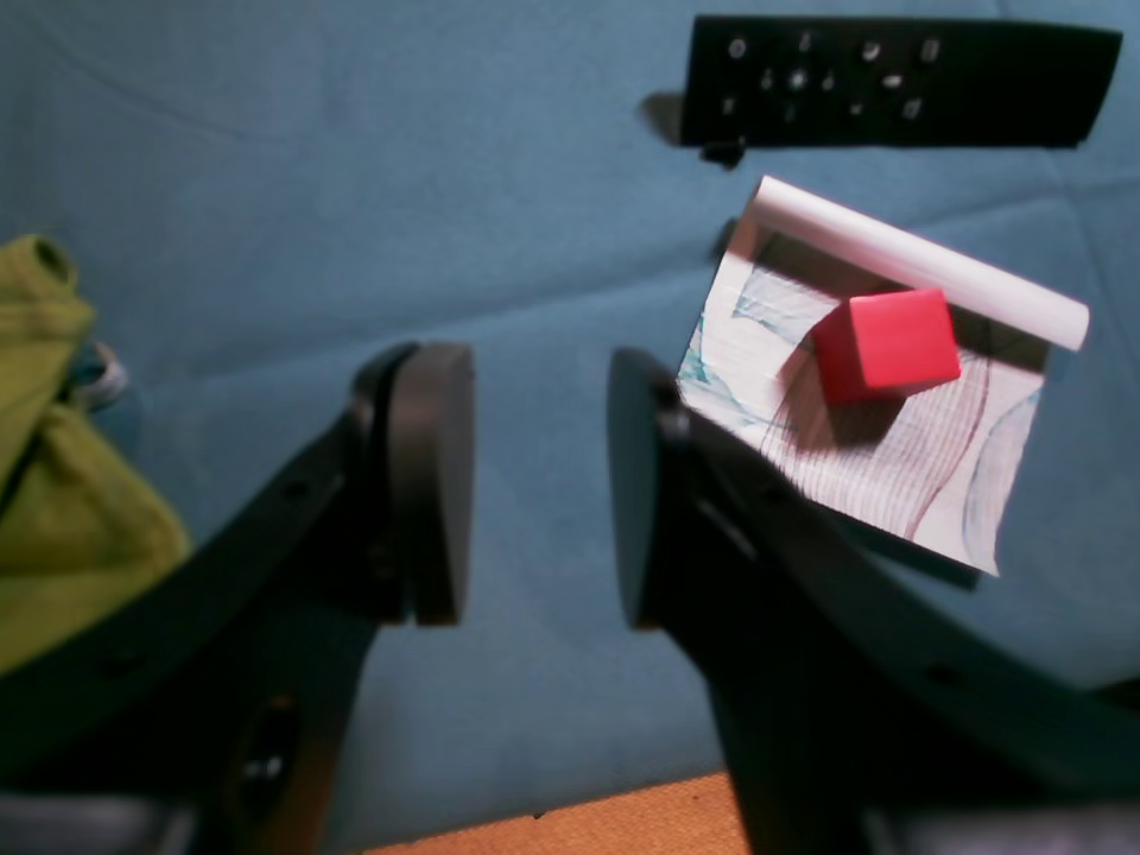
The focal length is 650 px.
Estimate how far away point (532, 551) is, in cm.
22.2
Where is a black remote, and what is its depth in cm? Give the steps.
Position in the image: (799, 81)
Edge pixels: (688, 85), (1106, 90)
Span in the image = sqrt((1106 - 688)**2 + (90 - 85)**2) = 418 px
Physical span ~ 15.2 cm
Distance from the camera = focal length * physical span / span in the image = 650 * 15.2 / 418 = 23.6 cm
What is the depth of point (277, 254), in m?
0.239
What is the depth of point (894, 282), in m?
0.225
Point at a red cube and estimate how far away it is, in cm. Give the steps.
Position in the image: (884, 340)
Edge pixels: (878, 295), (892, 397)
Span in the image = sqrt((892 - 878)**2 + (397 - 295)**2) = 103 px
Physical span ~ 3.3 cm
Distance from the camera = focal length * physical span / span in the image = 650 * 3.3 / 103 = 20.8 cm
